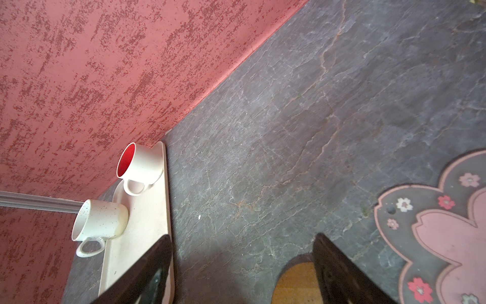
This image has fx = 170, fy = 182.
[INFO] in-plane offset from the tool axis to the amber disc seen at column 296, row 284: Right: 6.3 cm and down: 11.8 cm
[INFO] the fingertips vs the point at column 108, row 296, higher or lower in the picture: Higher
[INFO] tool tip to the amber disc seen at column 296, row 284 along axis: 4.0 cm
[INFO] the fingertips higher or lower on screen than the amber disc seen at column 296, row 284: Higher
